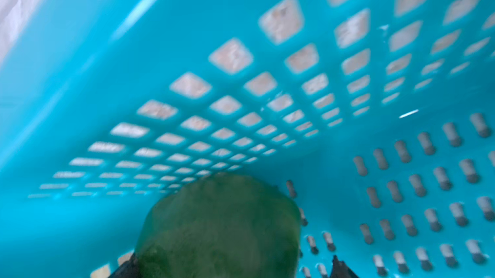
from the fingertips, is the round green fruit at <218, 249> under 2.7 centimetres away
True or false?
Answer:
true
